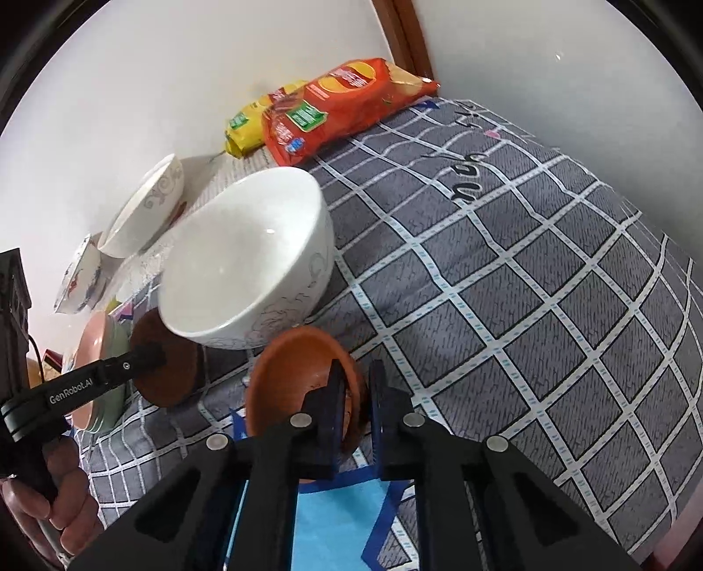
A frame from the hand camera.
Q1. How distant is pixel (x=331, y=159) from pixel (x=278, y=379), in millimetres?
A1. 222

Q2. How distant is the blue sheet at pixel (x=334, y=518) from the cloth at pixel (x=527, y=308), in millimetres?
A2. 147

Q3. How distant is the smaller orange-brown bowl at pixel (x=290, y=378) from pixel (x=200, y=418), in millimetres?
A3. 92

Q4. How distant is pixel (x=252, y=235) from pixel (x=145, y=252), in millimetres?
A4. 280

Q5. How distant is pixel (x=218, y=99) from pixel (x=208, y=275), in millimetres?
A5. 387

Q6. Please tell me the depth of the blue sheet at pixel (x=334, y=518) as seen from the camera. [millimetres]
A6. 101

